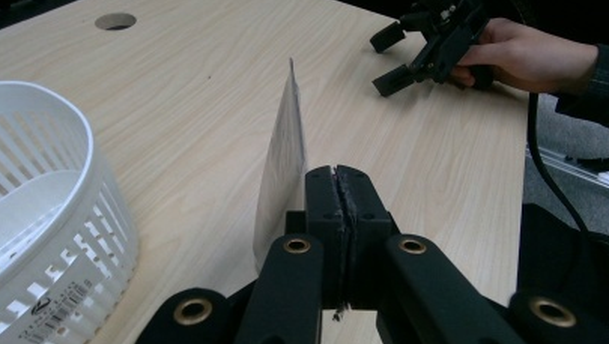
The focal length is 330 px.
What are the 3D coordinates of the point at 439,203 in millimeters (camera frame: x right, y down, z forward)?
(119, 28, 286)

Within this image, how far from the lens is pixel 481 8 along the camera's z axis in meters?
0.318

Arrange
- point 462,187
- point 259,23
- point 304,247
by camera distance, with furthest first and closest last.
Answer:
point 259,23 > point 462,187 > point 304,247

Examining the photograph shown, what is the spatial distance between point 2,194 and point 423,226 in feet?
0.995

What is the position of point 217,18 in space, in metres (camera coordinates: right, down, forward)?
(-0.123, -0.216, 0.457)

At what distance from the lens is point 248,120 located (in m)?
0.329

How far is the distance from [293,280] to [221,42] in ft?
1.365

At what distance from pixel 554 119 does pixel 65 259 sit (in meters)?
1.851

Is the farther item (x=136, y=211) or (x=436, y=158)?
(x=436, y=158)

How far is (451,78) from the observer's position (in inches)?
15.49

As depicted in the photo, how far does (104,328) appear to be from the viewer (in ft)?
0.653

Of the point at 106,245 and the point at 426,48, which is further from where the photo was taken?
the point at 426,48

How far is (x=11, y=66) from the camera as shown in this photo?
351 mm

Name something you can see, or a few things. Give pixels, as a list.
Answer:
- tube (283, 150)

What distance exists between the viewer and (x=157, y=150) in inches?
11.56

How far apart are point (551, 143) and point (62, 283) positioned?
5.547ft

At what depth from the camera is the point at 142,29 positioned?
0.422 metres

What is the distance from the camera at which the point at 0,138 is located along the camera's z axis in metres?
0.197
